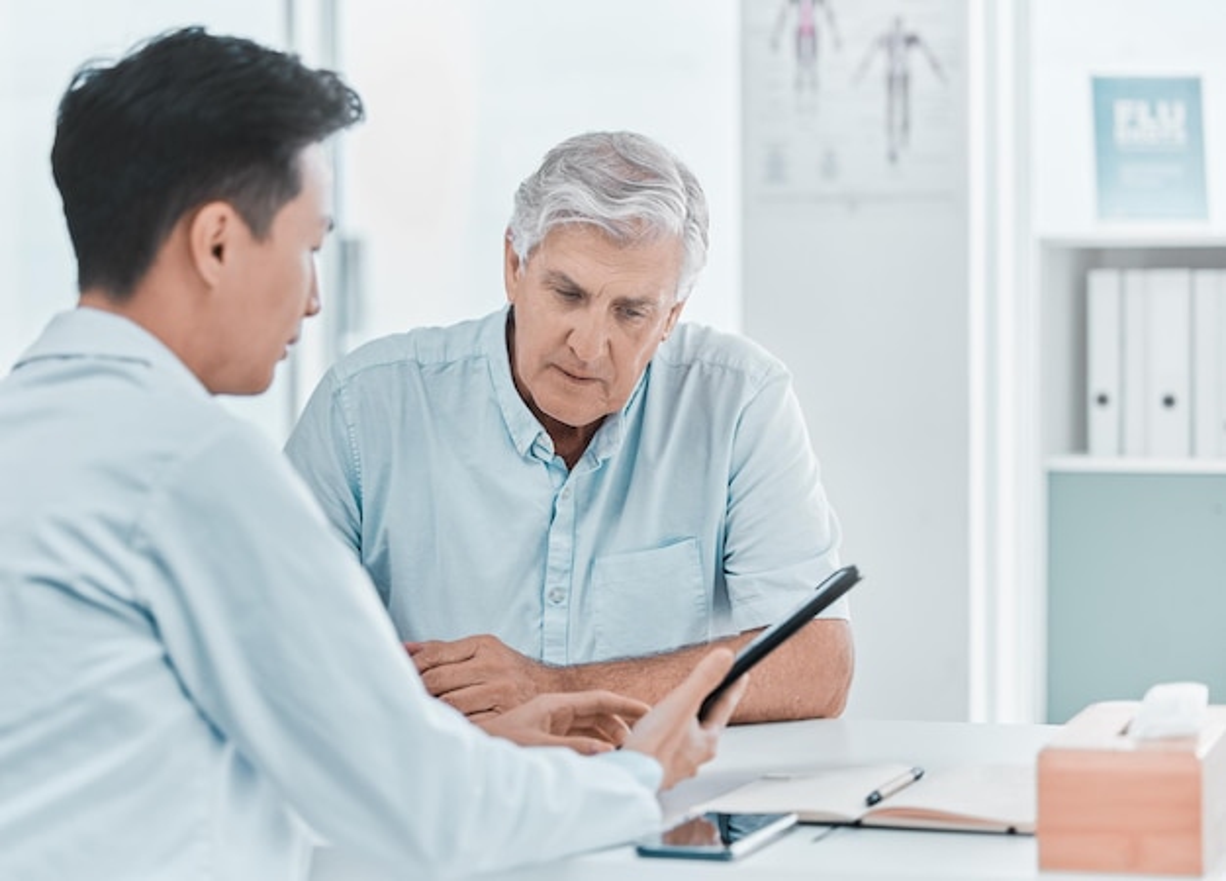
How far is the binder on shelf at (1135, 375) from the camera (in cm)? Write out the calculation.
Opposite edges: (1134, 269), (1133, 457)
Physical size ~ 32.4 cm
Size in the image = sqrt((1134 - 1133)**2 + (457 - 269)**2) = 188 px
Focal length ~ 3380 px
Depth = focal length * physical size / size in the image = 3380 * 32.4 / 188 = 582.5 cm
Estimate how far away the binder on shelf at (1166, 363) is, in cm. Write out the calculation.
Opposite edges: (1168, 270), (1168, 456)
Physical size ~ 32.2 cm
Size in the image = 456 - 270 = 186 px
Depth = focal length * physical size / size in the image = 3380 * 32.2 / 186 = 585.1 cm
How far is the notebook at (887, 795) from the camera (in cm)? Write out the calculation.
Opposite edges: (700, 808), (1035, 808)
Physical size ~ 37.7 cm
Size in the image = 1035 - 700 = 335 px
Depth = focal length * physical size / size in the image = 3380 * 37.7 / 335 = 380.4 cm
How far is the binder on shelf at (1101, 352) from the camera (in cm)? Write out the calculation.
Opposite edges: (1104, 269), (1103, 457)
Physical size ~ 32.6 cm
Size in the image = sqrt((1104 - 1103)**2 + (457 - 269)**2) = 188 px
Depth = focal length * physical size / size in the image = 3380 * 32.6 / 188 = 586.1 cm
